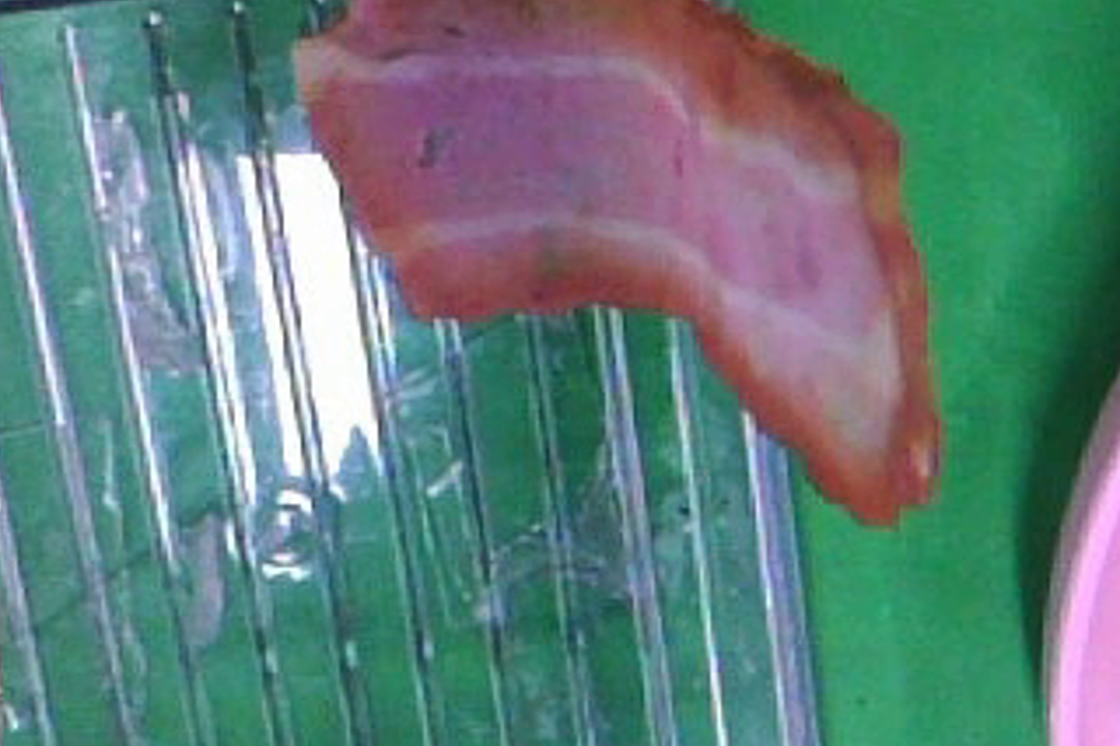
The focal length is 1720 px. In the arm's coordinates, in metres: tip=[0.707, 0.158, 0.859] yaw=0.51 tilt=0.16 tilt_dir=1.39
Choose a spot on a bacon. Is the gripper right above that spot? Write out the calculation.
Bacon: at (554, 141)
Where the gripper would land: (568, 148)
Offset right in the picture ~ -0.002 m
Offset up in the picture ~ 0.001 m
Picture right, in the arm's axes = (cos(yaw), sin(yaw)) = (cos(0.51), sin(0.51)) = (0.873, 0.488)
Picture up, in the arm's axes = (-sin(yaw), cos(yaw)) = (-0.488, 0.873)
Move = offset right * picture right + offset up * picture up = -0.002 * (0.873, 0.488) + 0.001 * (-0.488, 0.873) = (-0.002, 0.000) m
Target = tip + move = (0.707, 0.158) + (-0.002, 0.000) = (0.705, 0.158) m
Distance to move = sqrt((-0.002)**2 + 0.000**2) = 0.002 m
Lined up (within 0.02 m)? 0.002 < 0.02, so yes
